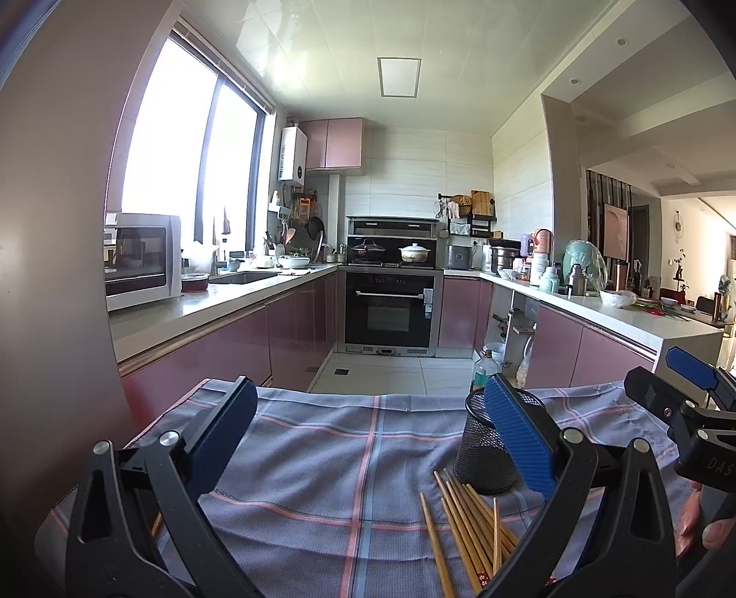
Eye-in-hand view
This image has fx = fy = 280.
Is it the case that the spot at <608, 349> lies farther from the camera than the spot at <405, 160>? (yes/no)
Answer: no
Quick one: depth of the spot at <252, 171>? Round it.
Answer: ~2.1 m
What's the extra depth of the spot at <418, 167> beyond the spot at <498, 339>? Round it.
Answer: ~0.8 m
Which one is closer up, the spot at <198, 222> or the spot at <392, 175>?
Answer: the spot at <198, 222>
